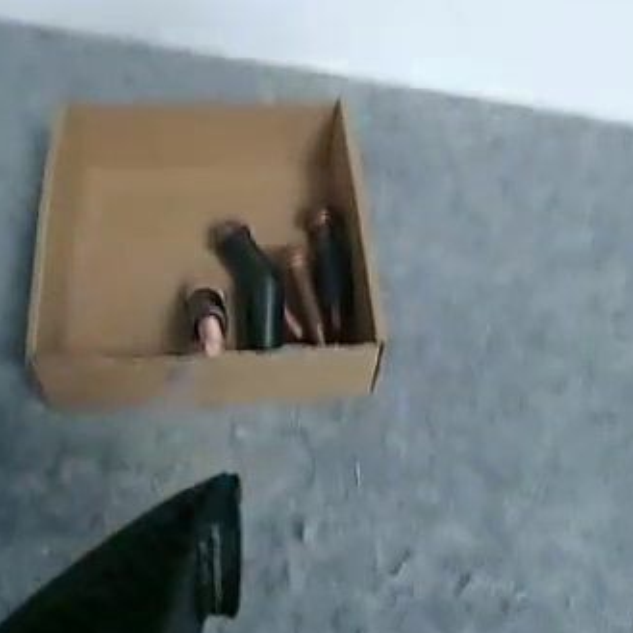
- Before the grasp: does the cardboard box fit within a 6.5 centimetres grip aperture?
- no
